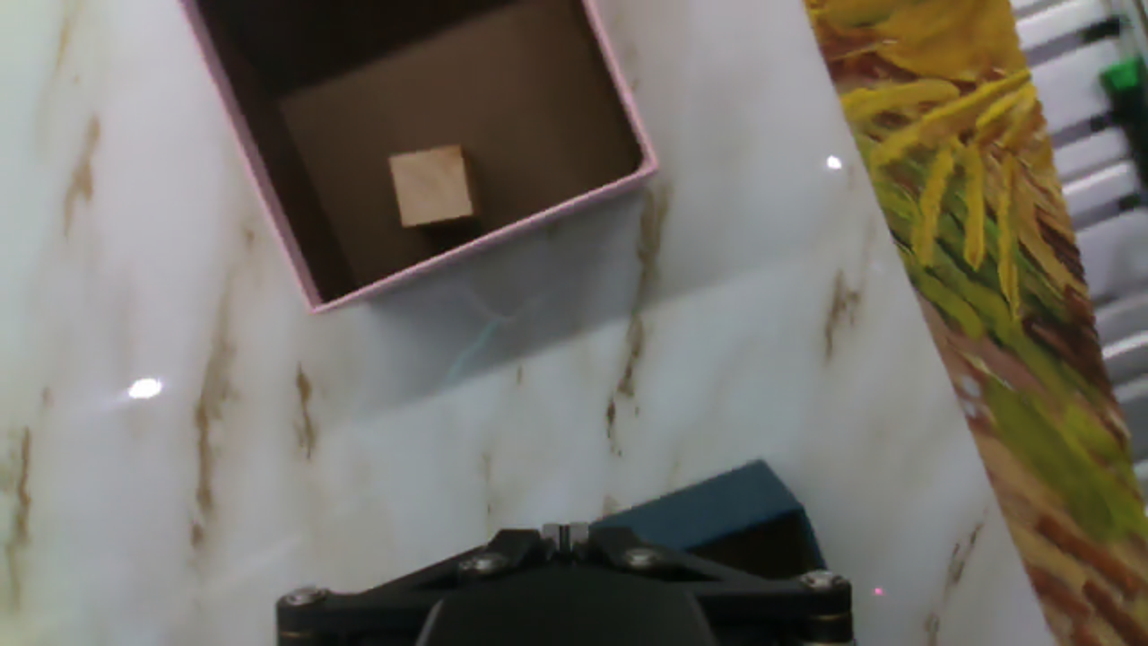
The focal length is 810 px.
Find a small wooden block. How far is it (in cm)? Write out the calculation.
Location: (427, 171)
Endpoints: (397, 193), (471, 179)
Size in pixels = sqrt((471 - 397)**2 + (193 - 179)**2) = 75 px
Real size ~ 3.2 cm
Distance = focal length * real size / size in pixels = 810 * 3.2 / 75 = 34.6 cm
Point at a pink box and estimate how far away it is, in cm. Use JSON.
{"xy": [361, 81], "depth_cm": 36.9}
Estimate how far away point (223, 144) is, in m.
0.374
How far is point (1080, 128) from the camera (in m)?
0.374
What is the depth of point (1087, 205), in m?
0.376
